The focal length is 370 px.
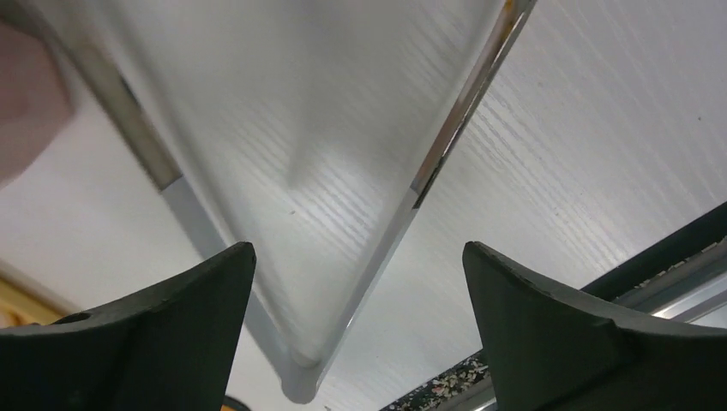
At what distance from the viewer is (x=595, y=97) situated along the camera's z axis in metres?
0.16

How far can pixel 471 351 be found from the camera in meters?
0.23

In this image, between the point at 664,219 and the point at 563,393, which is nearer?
the point at 563,393

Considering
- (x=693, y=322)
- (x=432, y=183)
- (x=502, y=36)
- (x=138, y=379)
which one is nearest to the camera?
(x=138, y=379)

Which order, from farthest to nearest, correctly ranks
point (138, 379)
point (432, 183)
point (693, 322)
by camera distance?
point (693, 322), point (432, 183), point (138, 379)

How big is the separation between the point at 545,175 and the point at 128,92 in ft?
0.64

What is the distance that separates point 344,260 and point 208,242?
0.240 ft

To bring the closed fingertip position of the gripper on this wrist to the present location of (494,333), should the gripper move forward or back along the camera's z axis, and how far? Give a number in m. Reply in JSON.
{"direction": "back", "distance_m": 0.033}

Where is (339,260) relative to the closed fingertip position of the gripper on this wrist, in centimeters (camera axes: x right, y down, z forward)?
(-1.0, 1.2, 5.0)

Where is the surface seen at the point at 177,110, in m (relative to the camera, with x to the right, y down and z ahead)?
(-0.083, -0.043, 0.167)

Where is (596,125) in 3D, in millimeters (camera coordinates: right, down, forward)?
(103, -36, 161)

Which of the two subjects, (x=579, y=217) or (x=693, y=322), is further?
(x=693, y=322)

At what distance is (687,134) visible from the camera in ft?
0.53

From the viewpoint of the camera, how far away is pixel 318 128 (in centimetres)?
16.7

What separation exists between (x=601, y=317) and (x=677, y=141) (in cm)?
13.7

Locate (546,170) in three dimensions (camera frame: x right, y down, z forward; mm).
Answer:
(86, -17, 172)

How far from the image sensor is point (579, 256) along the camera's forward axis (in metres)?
0.19

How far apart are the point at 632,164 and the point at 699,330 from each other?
0.13m

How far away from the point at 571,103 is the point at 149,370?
175 mm

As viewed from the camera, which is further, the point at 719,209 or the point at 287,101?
the point at 719,209

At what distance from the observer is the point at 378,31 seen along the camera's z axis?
0.488ft

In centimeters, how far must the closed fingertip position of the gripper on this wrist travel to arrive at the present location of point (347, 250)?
4.7

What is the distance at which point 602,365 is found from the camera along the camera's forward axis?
0.06m

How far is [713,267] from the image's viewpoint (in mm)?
197

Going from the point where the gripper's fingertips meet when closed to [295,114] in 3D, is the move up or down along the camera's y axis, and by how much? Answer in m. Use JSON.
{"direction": "up", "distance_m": 0.058}

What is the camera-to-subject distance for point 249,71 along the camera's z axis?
0.518 feet

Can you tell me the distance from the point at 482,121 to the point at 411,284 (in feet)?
0.31
